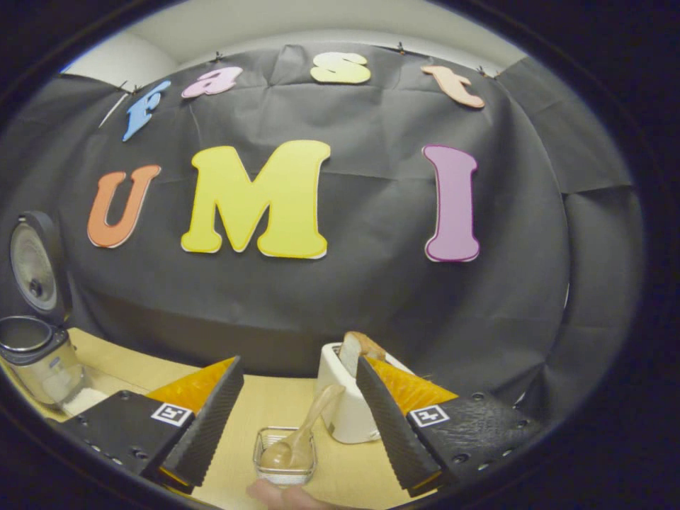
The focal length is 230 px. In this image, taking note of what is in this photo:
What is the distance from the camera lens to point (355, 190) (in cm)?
48.4

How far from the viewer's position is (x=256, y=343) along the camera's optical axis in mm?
450

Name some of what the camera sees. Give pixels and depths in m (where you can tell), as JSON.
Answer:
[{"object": "toaster", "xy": [344, 404], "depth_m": 0.255}, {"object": "chopstick holder", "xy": [285, 479]}]

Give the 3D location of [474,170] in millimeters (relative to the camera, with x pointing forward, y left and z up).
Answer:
(485, -348, 245)

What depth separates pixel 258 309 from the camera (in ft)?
1.477

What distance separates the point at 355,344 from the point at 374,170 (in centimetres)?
40.6

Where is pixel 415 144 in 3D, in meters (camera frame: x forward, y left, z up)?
(0.504, -0.200, 0.313)

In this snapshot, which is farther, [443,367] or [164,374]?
[443,367]

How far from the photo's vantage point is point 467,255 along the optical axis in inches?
18.85

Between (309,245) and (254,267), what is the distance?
0.126 meters

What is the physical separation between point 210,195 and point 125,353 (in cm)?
57.8

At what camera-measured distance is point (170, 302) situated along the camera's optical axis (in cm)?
43.1

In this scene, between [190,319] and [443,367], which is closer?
[190,319]

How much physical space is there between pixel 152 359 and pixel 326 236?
604mm

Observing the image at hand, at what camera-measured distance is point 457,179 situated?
479 mm

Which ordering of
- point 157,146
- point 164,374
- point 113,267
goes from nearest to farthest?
point 164,374 < point 113,267 < point 157,146

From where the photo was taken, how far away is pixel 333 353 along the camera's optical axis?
0.406m

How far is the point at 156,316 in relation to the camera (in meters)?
0.423
